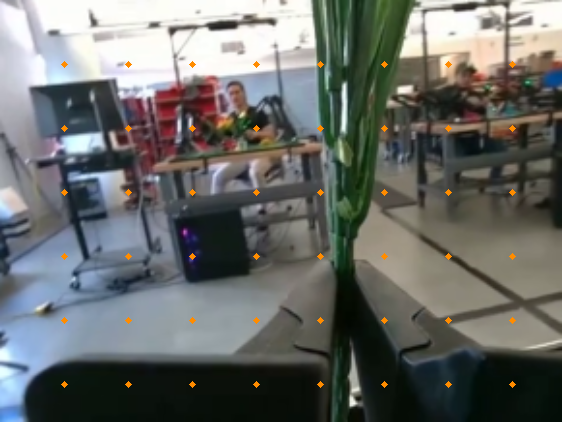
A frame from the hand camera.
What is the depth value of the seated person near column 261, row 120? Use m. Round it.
3.3m
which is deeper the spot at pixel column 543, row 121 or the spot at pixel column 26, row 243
The spot at pixel column 26, row 243
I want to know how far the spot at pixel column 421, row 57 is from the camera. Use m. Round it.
4.1m
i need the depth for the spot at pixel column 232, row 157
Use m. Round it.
2.7m
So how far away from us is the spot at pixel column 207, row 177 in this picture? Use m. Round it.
3.1m
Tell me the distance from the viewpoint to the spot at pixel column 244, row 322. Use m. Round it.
2.2m
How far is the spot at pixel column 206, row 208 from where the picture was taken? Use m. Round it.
2.8m
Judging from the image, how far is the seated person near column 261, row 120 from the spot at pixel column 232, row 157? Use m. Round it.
0.7m
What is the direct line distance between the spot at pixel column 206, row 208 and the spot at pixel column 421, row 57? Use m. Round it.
3.0m
